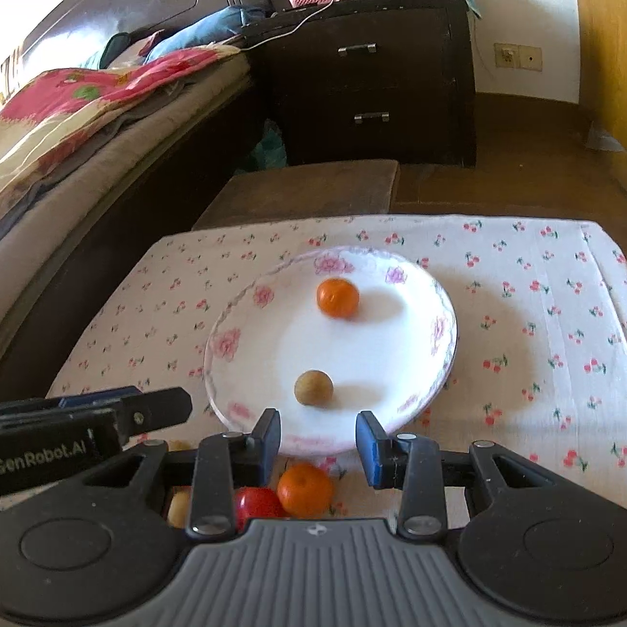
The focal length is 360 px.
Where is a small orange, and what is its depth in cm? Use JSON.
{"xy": [337, 298], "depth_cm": 27.5}
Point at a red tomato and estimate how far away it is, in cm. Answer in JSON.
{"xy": [258, 504], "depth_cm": 19.6}
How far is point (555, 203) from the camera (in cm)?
68.4
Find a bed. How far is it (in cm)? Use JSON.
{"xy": [48, 145], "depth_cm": 34.5}
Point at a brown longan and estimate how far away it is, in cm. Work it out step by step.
Pixel: (313, 387)
Endpoints: (293, 388), (333, 388)
Apparent span = 333 - 293 = 40 px
True span ≈ 2.6 cm
Depth = focal length * true span / apparent span = 360 * 2.6 / 40 = 23.4 cm
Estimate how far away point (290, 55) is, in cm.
68.2
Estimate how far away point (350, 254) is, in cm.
29.9
